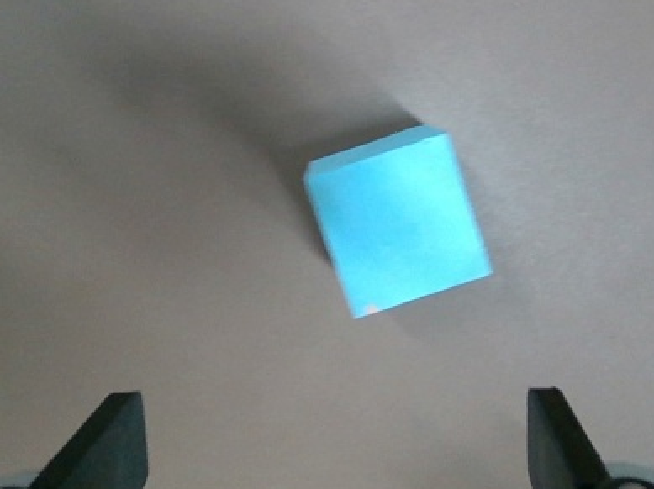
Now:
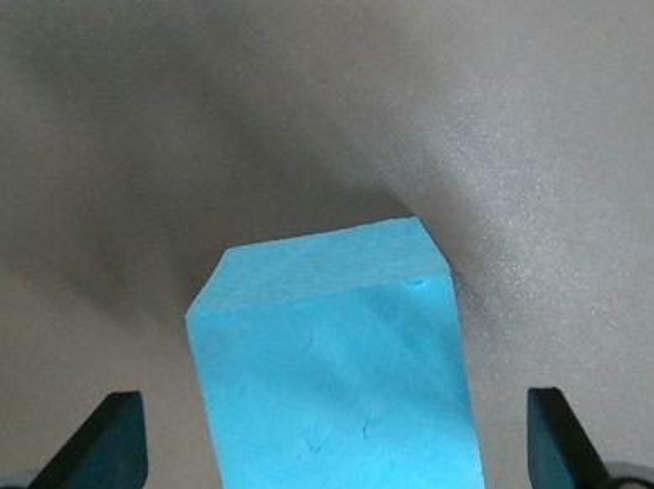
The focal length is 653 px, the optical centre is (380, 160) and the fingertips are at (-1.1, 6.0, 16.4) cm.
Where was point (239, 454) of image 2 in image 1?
[345, 254]
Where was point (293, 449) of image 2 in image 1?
[374, 248]
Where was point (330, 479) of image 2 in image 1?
[397, 263]
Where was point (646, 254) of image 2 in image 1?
[575, 127]
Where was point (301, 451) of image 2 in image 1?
[379, 249]
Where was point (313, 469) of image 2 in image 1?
[387, 258]
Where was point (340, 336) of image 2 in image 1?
[393, 181]
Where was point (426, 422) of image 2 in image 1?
[447, 223]
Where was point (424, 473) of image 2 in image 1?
[450, 252]
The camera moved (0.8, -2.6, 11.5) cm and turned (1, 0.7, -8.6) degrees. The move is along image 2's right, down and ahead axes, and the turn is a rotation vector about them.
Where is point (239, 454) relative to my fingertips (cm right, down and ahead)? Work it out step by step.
Match in image 1: (345, 254)
Lens distortion: small
Without the rotation = (345, 254) rotated by (-1, -0.7, 8.6) degrees = (322, 259)
Disparity in y = 259 - 454 = -195 px
Pixels from centre = 259 - 160 = 99 px
Depth = (focal length * move down - pixels from centre * move ahead) / disparity = (653 * (-2.6) - 99 * 11.5) / (-195) = (-1697.8 - 1138.5) / (-195) = -2836.3 / (-195) = 14.5 cm
Right of the camera = (x - centre x) * depth / focal length = (239 - 380) * 14.5 / 653 = -3.1 cm
Down from the camera = (y - centre y) * depth / focal length = (454 - 160) * 14.5 / 653 = 6.5 cm
From the fingertips = (right, down, depth) - fingertips = (-3.1, 6.5, 14.5) - (-1.1, 6.0, 16.4) = (-2.0, 0.5, -1.9) cm
Between the fingers? maybe
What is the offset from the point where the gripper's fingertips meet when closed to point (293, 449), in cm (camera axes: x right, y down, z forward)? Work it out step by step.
Match in image 1: (374, 248)
Lens distortion: small
Without the rotation = (374, 248) rotated by (-1, -0.7, 8.6) degrees = (352, 257)
Disparity in y = 257 - 449 = -192 px
Pixels from centre = 257 - 160 = 97 px
Depth = (focal length * move down - pixels from centre * move ahead) / disparity = (653 * (-2.6) - 97 * 11.5) / (-192) = (-1697.8 - 1115.5) / (-192) = -2813.3 / (-192) = 14.7 cm
Right of the camera = (x - centre x) * depth / focal length = (293 - 380) * 14.7 / 653 = -2.0 cm
Down from the camera = (y - centre y) * depth / focal length = (449 - 160) * 14.7 / 653 = 6.5 cm
From the fingertips = (right, down, depth) - fingertips = (-2.0, 6.5, 14.7) - (-1.1, 6.0, 16.4) = (-0.9, 0.5, -1.7) cm
Between the fingers? yes
